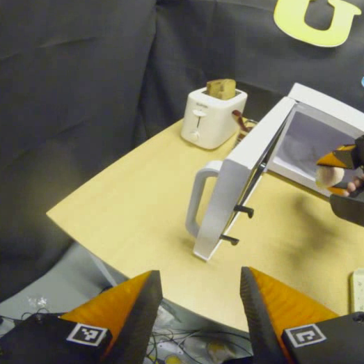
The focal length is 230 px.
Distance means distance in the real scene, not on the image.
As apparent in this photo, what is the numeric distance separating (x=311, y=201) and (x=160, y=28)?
1003mm

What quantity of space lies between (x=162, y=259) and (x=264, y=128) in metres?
0.299

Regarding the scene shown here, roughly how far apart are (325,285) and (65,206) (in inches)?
23.00

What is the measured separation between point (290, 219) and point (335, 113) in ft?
1.068

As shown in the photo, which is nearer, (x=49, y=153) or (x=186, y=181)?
(x=186, y=181)

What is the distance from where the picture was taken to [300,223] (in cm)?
47.4

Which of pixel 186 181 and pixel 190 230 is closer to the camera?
pixel 190 230

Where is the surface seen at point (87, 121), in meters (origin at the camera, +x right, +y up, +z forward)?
(-0.383, 0.272, 0.805)

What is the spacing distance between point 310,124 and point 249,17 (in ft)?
2.058

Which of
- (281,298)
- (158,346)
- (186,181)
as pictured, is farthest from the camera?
(158,346)

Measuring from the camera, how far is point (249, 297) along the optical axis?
106 mm

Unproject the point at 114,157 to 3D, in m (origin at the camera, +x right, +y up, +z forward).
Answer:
(-0.334, 0.135, 1.053)

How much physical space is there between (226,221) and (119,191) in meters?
0.298

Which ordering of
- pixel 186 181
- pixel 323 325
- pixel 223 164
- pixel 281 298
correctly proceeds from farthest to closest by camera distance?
pixel 186 181
pixel 223 164
pixel 281 298
pixel 323 325

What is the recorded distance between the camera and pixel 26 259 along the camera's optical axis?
795 mm

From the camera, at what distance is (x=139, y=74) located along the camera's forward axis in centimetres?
88.9

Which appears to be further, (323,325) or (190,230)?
(190,230)

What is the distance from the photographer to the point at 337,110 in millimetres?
468

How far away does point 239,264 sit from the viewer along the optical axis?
380 millimetres

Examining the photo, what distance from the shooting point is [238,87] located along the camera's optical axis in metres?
0.875

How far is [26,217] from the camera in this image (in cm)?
73.8

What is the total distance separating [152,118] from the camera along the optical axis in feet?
3.642

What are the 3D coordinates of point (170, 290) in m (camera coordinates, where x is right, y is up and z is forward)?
(-0.023, -0.203, 0.326)
